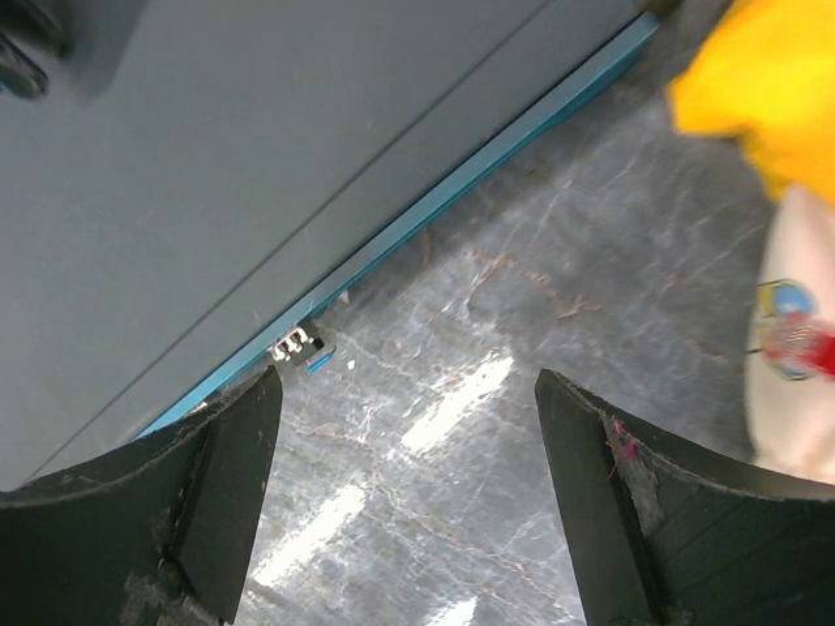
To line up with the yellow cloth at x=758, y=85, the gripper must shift right.
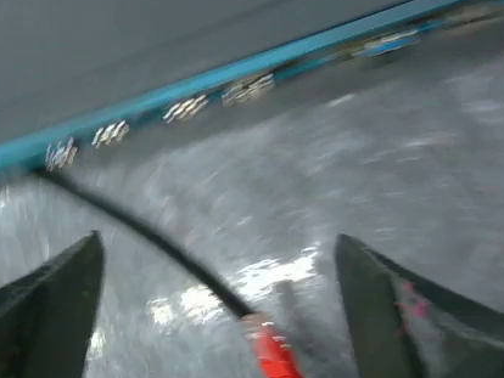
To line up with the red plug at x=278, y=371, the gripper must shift right.
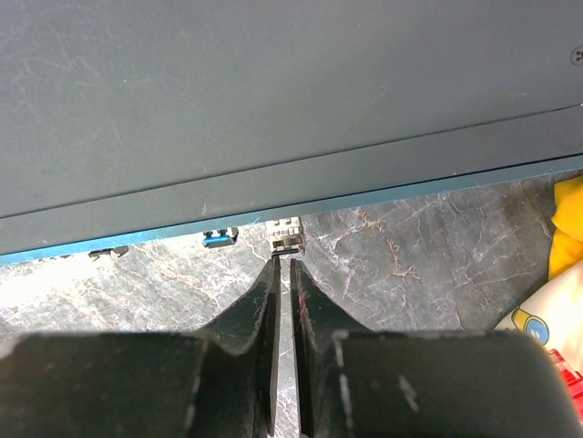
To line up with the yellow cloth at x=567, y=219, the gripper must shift right.
